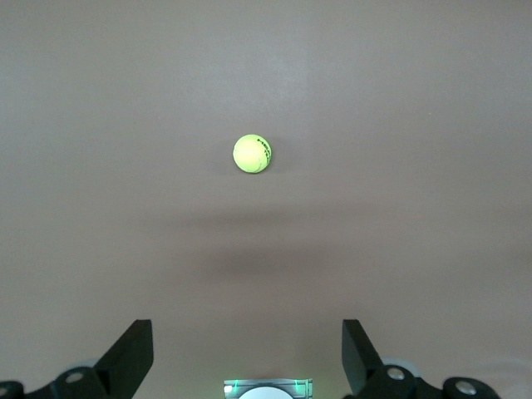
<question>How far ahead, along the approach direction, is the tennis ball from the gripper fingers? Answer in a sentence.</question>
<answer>Only counting the approach direction, the tennis ball is forward of the fingertip plane by 38 cm.</answer>
